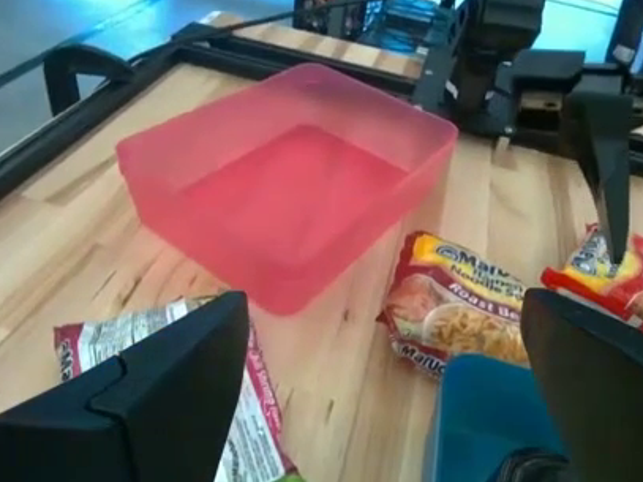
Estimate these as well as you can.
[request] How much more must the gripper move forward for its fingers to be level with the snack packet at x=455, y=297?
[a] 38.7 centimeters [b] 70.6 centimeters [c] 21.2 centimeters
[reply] c
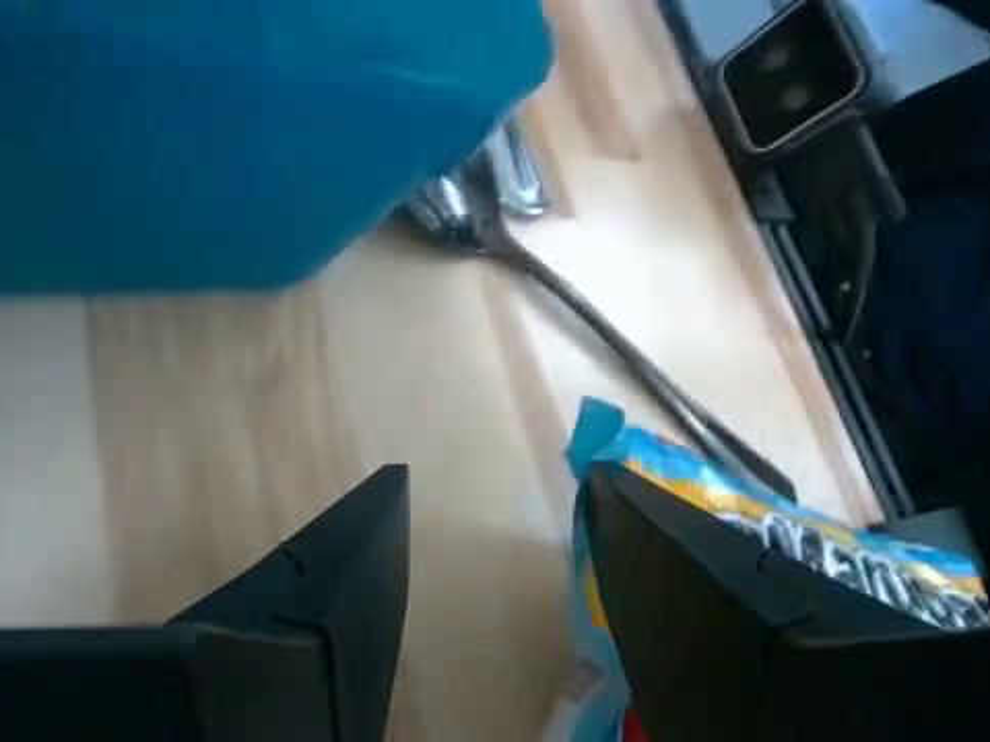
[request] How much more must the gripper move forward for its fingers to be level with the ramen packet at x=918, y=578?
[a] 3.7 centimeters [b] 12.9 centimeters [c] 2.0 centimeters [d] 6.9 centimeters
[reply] c
